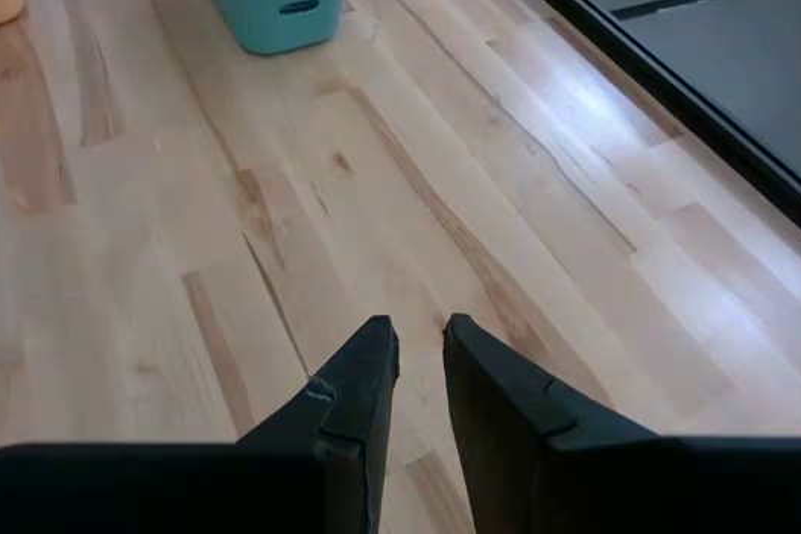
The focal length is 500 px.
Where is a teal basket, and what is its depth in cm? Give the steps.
Pixel: (281, 19)
Edge pixels: (225, 20), (338, 20)
Apparent size = 338 - 225 = 113 px
True size ~ 9.0 cm
Distance from the camera = focal length * true size / apparent size = 500 * 9.0 / 113 = 39.8 cm
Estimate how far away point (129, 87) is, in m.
0.38
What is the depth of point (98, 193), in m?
0.32
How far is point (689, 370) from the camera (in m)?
0.29
